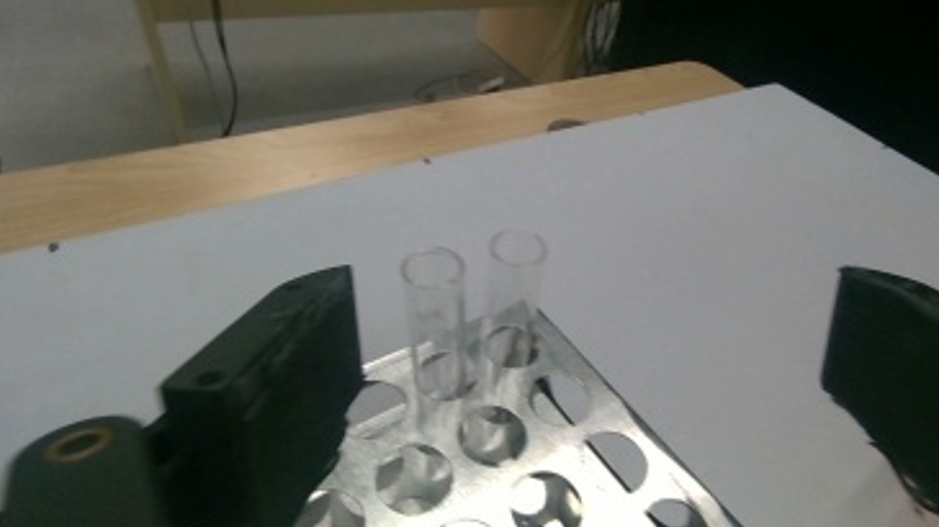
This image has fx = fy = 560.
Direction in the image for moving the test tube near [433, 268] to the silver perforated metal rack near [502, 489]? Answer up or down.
down

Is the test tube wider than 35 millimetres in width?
No

